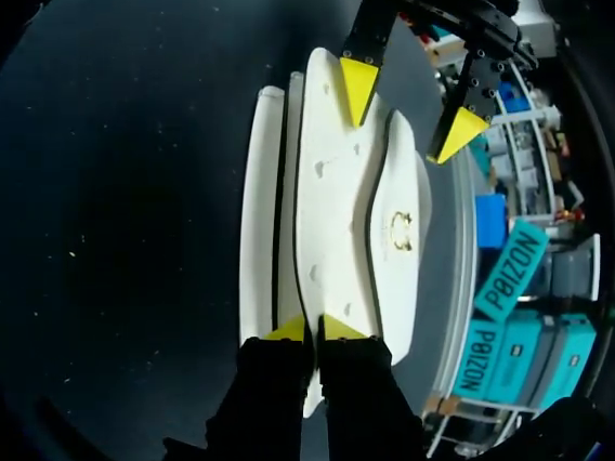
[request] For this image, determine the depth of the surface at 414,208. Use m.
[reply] 0.176 meters.
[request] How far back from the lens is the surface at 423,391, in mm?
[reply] 341 millimeters.
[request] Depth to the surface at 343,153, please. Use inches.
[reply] 4.9 inches.
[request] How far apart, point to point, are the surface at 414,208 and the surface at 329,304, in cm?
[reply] 11.4 centimeters.
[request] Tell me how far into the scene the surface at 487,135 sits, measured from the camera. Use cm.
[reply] 185.7 centimeters.
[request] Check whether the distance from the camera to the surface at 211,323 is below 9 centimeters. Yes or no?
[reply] No.
